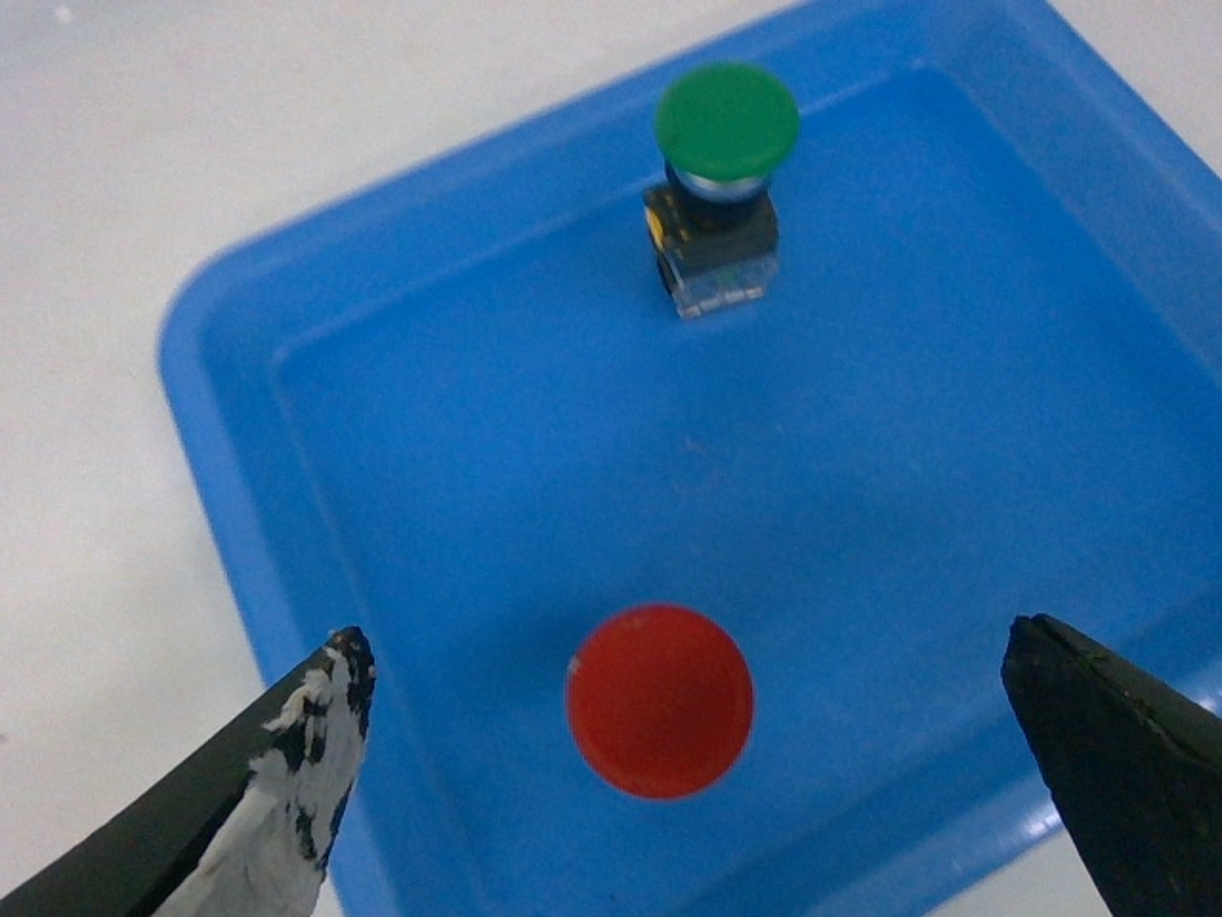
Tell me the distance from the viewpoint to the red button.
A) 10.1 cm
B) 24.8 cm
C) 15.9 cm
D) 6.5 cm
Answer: C)
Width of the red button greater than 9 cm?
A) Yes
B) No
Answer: B)
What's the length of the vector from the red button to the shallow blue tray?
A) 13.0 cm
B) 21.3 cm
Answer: A)
